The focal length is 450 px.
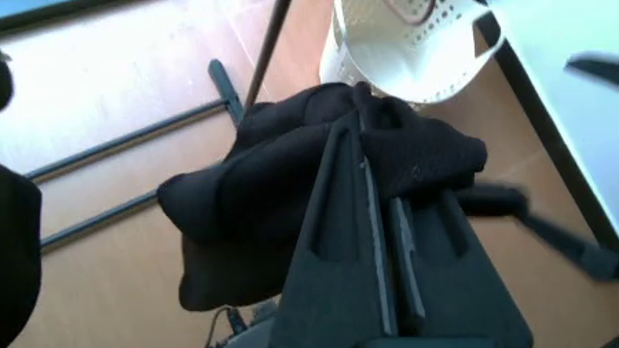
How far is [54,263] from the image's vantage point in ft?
3.644

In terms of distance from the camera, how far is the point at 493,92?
144.2 centimetres

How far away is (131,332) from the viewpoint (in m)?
1.113

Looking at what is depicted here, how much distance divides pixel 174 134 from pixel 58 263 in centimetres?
41.4

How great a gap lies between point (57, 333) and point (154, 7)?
2.912ft

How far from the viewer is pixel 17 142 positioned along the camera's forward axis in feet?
3.744

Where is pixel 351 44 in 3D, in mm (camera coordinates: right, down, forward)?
(126, -393, 1325)

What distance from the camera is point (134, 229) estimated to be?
1164 millimetres

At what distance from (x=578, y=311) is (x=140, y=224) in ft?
4.352

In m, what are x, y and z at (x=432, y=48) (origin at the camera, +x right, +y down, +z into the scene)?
(0.365, -0.373, 1.288)

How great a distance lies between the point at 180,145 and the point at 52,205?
1.096 feet

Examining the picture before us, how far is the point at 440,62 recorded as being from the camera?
1.262 meters

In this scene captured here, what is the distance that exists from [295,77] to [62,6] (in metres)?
0.654

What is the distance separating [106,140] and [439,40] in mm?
957

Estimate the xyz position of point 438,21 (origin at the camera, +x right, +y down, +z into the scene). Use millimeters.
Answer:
(372, -444, 1249)

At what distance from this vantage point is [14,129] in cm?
114.6

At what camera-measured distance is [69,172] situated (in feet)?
3.789

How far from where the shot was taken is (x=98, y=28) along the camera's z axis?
1246 millimetres
